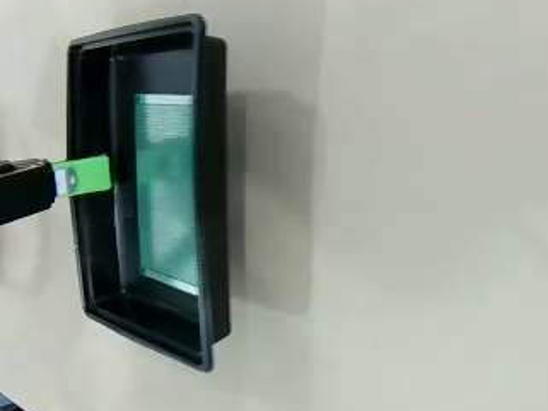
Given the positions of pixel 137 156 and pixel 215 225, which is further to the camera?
pixel 137 156

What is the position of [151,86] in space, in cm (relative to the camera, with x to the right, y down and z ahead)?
(-7.8, -7.6, 37.6)

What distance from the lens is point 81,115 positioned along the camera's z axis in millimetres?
389

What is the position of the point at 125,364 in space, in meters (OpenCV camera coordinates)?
(-0.126, 0.128, 0.488)

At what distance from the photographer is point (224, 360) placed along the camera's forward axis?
40.0cm

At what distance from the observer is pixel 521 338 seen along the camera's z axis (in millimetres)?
258

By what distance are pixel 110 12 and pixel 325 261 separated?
268mm

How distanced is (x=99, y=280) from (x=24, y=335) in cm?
28.0

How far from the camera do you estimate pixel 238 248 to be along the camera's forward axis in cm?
37.8

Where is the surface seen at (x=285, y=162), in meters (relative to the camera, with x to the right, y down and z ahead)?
(0.006, -0.024, 0.344)

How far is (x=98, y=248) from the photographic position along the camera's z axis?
0.41m

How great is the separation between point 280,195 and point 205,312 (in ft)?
0.26

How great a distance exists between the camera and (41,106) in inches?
21.17

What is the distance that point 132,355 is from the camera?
47.8 centimetres

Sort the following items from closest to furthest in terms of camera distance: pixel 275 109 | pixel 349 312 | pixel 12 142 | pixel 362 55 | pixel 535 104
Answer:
pixel 535 104, pixel 362 55, pixel 349 312, pixel 275 109, pixel 12 142

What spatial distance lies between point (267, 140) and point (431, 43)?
0.12 meters

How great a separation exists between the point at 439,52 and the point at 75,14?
13.25 inches

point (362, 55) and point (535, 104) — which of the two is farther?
point (362, 55)

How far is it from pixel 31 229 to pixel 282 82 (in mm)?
353

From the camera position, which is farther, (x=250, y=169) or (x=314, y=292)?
(x=250, y=169)

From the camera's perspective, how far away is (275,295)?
36.1 cm

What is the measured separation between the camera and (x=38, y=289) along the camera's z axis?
585 mm

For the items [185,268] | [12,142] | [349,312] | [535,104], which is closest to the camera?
[535,104]
